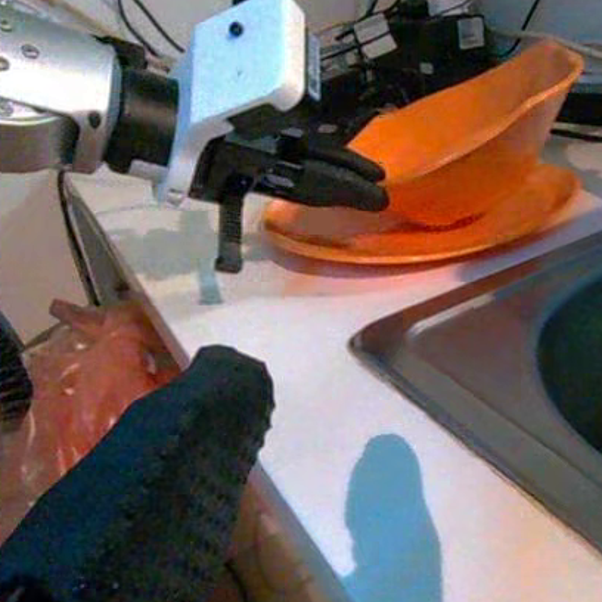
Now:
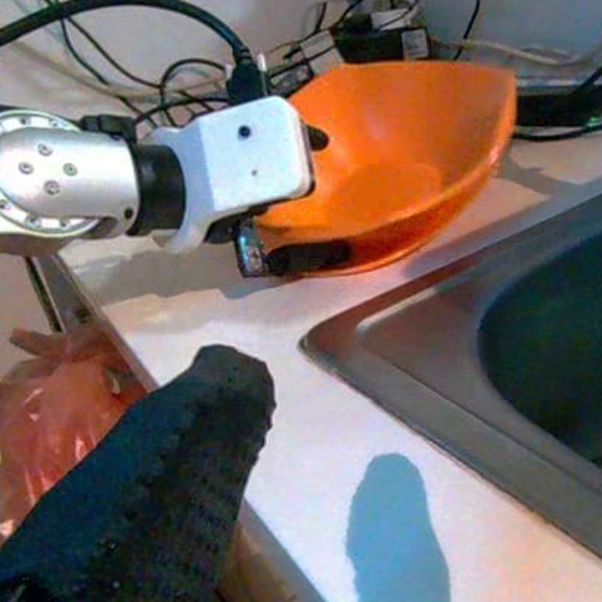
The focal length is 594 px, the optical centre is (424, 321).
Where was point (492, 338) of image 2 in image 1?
[549, 351]
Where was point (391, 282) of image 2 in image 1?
[447, 285]
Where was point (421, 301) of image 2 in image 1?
[477, 308]
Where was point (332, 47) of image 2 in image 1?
[387, 33]
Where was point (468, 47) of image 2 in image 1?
[526, 39]
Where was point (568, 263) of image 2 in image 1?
out of view
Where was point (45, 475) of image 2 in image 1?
[77, 452]
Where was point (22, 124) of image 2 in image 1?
moved
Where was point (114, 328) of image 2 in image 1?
[152, 306]
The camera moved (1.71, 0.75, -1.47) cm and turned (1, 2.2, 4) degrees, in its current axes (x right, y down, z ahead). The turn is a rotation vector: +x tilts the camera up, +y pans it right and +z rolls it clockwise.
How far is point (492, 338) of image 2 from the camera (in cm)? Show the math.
Match in image 1: (549, 351)
Lens distortion: small
Without the rotation = (549, 351) rotated by (-1, -2.2, -4) degrees = (528, 353)
Parallax in x = 528 - 492 = 36 px
Pixels from centre = 528 - 424 = 104 px
Depth = (focal length × move right - pixels from centre × move ahead) / parallax = (594 × 1.71 - 104 × (-1.47)) / 36 = (1015.74 - (-152.88)) / 36 = 1168.62 / 36 = 32.5 cm
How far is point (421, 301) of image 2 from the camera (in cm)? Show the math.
Match in image 1: (477, 308)
Lens distortion: small
Without the rotation = (477, 308) rotated by (-1, -2.2, -4) degrees = (453, 316)
Parallax in x = 453 - 421 = 32 px
Pixels from centre = 453 - 424 = 29 px
Depth = (focal length × move right - pixels from centre × move ahead) / parallax = (594 × 1.71 - 29 × (-1.47)) / 32 = (1015.74 - (-42.63)) / 32 = 1058.37 / 32 = 33.1 cm
